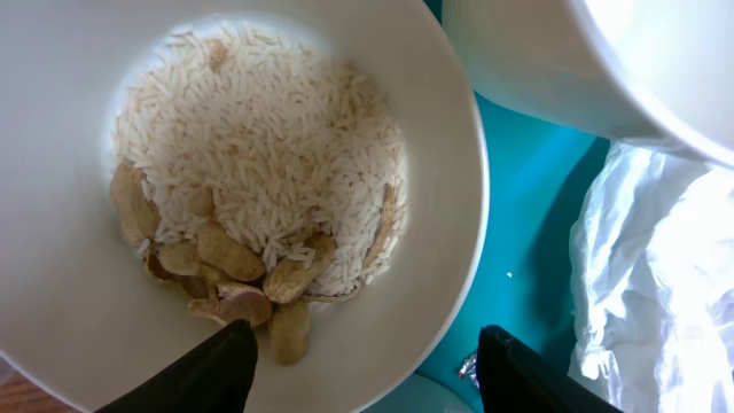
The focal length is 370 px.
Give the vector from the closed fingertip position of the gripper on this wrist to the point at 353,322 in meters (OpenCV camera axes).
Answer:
(-0.003, 0.000, 0.014)

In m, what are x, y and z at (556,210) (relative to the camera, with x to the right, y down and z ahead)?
(0.065, 0.001, 0.127)

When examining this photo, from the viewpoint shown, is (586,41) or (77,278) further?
(77,278)

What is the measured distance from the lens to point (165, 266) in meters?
0.115

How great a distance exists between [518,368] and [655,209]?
0.067 metres

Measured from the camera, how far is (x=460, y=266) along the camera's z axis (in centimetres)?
8.2

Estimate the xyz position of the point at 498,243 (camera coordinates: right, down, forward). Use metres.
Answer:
(0.045, 0.013, 0.130)

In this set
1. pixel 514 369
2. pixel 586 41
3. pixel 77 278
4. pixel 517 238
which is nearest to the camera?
pixel 586 41

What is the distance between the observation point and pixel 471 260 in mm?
78

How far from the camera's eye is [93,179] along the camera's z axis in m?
0.110

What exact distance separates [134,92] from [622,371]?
158mm

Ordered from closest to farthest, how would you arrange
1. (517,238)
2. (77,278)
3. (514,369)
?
(514,369) < (77,278) < (517,238)

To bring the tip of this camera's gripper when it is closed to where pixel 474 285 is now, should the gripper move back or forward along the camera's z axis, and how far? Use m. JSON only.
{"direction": "forward", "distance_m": 0.038}

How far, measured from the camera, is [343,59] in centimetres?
10.8

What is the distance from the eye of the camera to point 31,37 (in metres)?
0.082

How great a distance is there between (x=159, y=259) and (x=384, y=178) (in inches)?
2.95

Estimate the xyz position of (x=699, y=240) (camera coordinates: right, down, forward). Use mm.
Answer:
(87, 9, 97)

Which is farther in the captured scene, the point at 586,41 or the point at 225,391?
the point at 225,391

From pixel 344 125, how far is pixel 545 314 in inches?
3.93

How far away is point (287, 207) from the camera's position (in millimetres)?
107

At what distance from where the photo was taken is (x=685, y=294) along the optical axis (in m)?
0.096

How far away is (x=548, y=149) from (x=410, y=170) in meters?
0.049

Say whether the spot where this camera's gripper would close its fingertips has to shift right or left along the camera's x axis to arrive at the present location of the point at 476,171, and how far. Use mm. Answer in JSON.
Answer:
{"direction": "right", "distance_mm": 23}

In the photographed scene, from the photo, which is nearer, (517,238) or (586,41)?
(586,41)

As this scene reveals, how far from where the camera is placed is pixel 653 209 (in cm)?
10.3

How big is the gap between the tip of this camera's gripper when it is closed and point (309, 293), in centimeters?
2.8

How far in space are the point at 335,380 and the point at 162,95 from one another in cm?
9.5
